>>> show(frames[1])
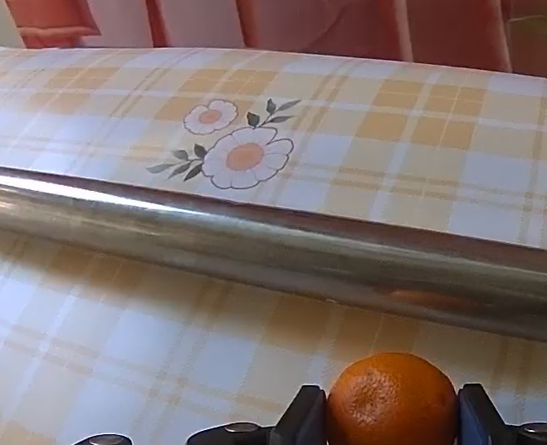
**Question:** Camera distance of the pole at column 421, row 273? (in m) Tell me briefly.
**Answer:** Maybe 0.178 m.

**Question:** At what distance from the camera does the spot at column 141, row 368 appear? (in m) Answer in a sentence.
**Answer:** It's 0.206 m away.

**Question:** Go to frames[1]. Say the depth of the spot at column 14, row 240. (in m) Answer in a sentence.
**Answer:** It's about 0.269 m away.

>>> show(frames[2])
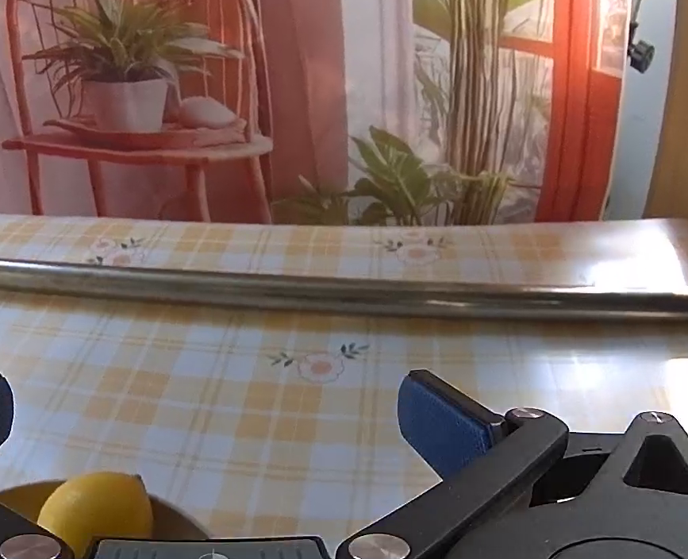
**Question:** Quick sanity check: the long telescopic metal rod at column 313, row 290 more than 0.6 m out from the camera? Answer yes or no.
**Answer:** no

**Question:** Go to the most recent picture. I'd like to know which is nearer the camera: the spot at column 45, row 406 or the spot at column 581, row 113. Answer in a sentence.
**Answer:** The spot at column 45, row 406 is the nearer one.

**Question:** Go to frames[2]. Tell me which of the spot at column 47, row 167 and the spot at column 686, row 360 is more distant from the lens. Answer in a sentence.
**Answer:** The spot at column 47, row 167 is the more distant one.

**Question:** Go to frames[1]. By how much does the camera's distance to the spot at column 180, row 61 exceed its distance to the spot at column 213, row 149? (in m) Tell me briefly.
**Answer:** 0.070 m more distance.

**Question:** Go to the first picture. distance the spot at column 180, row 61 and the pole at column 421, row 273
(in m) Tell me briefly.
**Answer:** Around 0.224 m, point to point.

